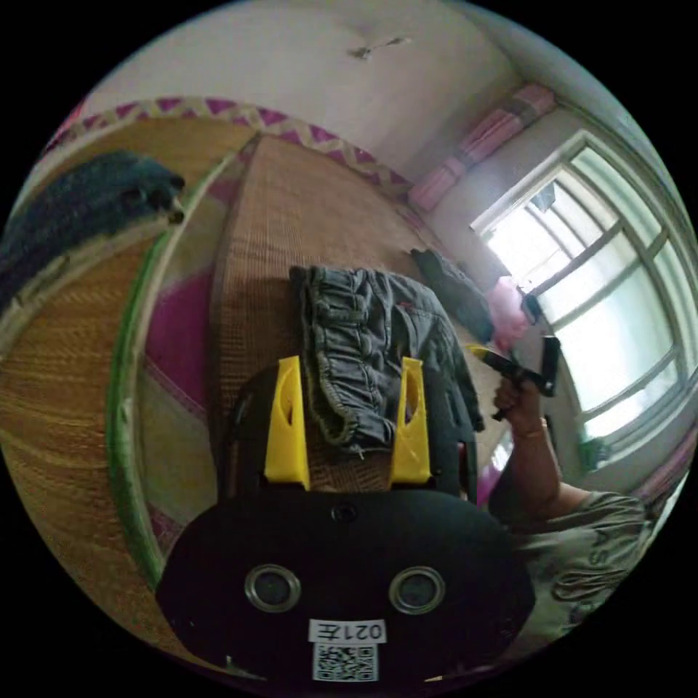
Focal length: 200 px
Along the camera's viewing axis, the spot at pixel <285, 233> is 371 millimeters out.
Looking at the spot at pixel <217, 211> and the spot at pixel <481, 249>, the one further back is the spot at pixel <481, 249>.
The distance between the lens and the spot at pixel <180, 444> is 146 millimeters.
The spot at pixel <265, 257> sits 309 millimeters from the camera.
